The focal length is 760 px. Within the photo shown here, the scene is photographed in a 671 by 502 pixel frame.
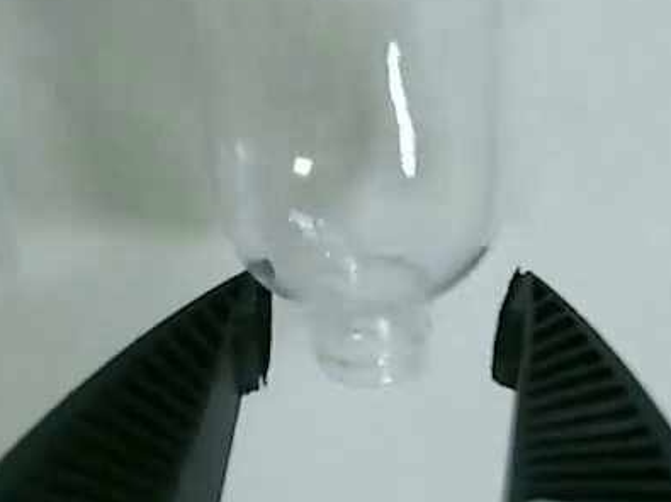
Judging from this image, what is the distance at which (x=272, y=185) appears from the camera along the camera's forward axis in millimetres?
141

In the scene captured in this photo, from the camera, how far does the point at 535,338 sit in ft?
0.378

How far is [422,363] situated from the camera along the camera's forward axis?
17.1 centimetres

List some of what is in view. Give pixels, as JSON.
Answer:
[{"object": "bottle", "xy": [350, 66]}]

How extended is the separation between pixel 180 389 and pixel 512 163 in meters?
0.082

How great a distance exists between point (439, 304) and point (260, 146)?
0.054 m

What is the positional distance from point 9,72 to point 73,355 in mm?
53

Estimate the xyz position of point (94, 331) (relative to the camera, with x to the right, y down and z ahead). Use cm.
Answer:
(-4.4, 1.5, 14.1)

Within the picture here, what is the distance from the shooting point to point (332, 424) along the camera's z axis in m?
0.170

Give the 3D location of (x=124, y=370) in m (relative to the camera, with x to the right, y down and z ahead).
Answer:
(-0.030, 0.017, 0.109)

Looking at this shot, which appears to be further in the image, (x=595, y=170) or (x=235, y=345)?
(x=595, y=170)

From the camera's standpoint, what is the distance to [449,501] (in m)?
0.193

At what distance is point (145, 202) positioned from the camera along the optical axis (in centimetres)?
13.5

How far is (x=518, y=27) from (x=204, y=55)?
2.28 inches

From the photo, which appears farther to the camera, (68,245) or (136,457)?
(68,245)

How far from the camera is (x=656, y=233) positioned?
17.3cm

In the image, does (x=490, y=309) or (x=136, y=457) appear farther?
(x=490, y=309)

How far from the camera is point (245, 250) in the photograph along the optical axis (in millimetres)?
143
